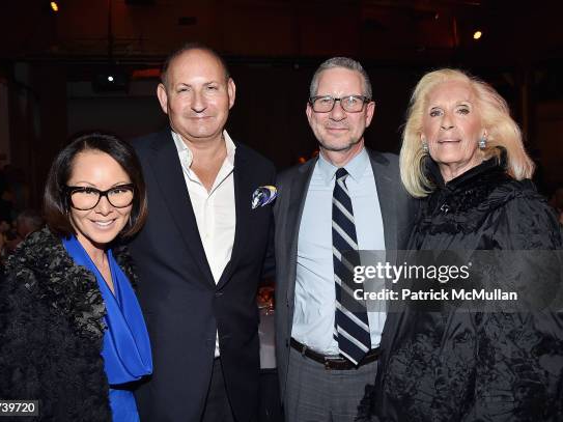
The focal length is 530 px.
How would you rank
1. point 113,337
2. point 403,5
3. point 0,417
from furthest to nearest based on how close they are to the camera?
point 403,5 → point 113,337 → point 0,417

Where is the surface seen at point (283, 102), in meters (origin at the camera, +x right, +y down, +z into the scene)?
(0.06, -2.88, 14.09)

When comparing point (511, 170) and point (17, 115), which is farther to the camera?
point (17, 115)

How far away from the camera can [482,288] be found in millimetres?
1710

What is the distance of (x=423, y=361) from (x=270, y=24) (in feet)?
41.7

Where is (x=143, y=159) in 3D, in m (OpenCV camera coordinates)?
(-0.61, -0.23, 2.36)

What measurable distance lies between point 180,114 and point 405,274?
4.02 feet

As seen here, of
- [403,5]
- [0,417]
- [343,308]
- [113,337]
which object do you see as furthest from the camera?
[403,5]

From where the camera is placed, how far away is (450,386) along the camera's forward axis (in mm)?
1706

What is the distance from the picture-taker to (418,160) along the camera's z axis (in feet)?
7.53

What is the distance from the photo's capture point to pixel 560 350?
1601 mm

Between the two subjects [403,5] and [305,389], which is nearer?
[305,389]

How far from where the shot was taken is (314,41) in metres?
13.5

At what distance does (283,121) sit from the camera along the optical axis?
14.2 metres

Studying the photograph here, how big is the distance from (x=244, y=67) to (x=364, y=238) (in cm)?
1206

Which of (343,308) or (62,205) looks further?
(343,308)

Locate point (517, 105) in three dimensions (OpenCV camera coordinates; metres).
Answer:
(5.58, -2.49, 12.54)

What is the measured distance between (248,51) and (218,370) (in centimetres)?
1185

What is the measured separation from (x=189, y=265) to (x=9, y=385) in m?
0.87

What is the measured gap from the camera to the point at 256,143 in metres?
13.9

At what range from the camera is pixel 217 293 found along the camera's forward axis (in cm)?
230

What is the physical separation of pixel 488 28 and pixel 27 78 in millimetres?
11697

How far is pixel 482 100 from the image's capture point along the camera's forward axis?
2.05 metres
